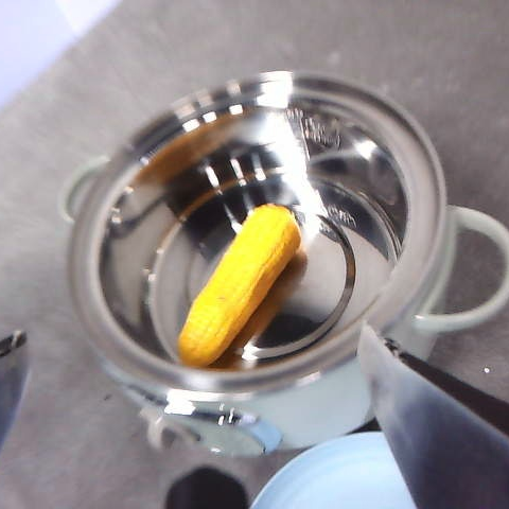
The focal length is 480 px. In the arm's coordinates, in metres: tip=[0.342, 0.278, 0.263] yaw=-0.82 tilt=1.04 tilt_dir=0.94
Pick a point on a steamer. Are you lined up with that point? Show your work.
Steamer: pixel (97, 317)
Going straight down, the gripper lands at: (302, 496)
Error right in the image: about -0.102 m
Error up in the image: about 0.086 m
Image right, in the arm's axes = (cos(yaw), sin(yaw)) = (cos(-0.82), sin(-0.82)) = (0.682, -0.731)
Image up, in the arm's axes = (-sin(yaw), cos(yaw)) = (0.731, 0.682)
Move = error right * image right + error up * image up = -0.102 * (0.682, -0.731) + 0.086 * (0.731, 0.682) = (-0.007, 0.133) m
Goal = tip + move = (0.342, 0.278) + (-0.007, 0.133) = (0.335, 0.411) m
Length of the move = sqrt((-0.007)^2 + 0.133^2) = 0.133 m
Lined up (within 0.02 m)? 0.133 >= 0.02, so no
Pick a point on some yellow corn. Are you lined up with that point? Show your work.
Yellow corn: pixel (239, 281)
Going straight down, the gripper lands at: (302, 496)
Error right in the image: about -0.018 m
Error up in the image: about 0.119 m
Image right, in the arm's axes = (cos(yaw), sin(yaw)) = (cos(-0.82), sin(-0.82)) = (0.682, -0.731)
Image up, in the arm's axes = (-sin(yaw), cos(yaw)) = (0.731, 0.682)
Move = error right * image right + error up * image up = -0.018 * (0.682, -0.731) + 0.119 * (0.731, 0.682) = (0.075, 0.094) m
Goal = tip + move = (0.342, 0.278) + (0.075, 0.094) = (0.417, 0.372) m
Length of the move = sqrt(0.075^2 + 0.094^2) = 0.120 m
Lined up (within 0.02 m)? 0.120 >= 0.02, so no
